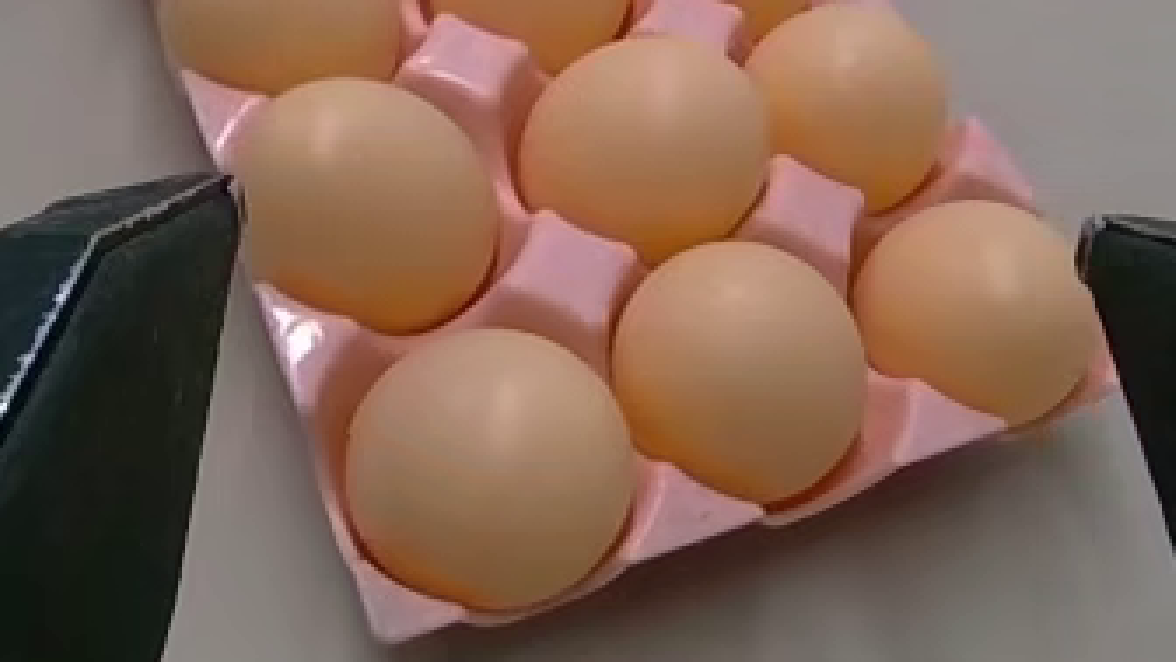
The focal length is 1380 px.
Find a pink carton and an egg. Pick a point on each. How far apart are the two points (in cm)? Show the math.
Pink carton: pixel (561, 285), depth ≈ 21.8 cm
Egg: pixel (491, 460), depth ≈ 18.6 cm
Gap across the image ≈ 2.3 cm
Depth gap = 21.8 - 18.6 = 3.2 cm
Distance = sqrt(gap across the image^2 + depth gap^2) = sqrt(2.3^2 + 3.2^2) = 3.9 cm
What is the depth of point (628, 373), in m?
0.209
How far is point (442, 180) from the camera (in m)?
0.217
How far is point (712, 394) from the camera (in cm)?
20.3
